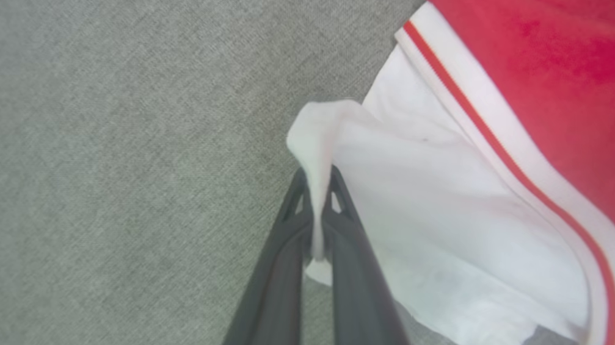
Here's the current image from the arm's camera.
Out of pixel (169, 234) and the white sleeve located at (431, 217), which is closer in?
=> The white sleeve located at (431, 217) sits closer.
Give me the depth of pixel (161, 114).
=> 13.7 centimeters from the camera.
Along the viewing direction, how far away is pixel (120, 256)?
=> Looks like 14.2 centimeters.
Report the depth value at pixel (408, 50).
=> Around 11.7 centimeters.
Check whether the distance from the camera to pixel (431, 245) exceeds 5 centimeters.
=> yes
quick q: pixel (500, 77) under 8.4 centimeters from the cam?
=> no
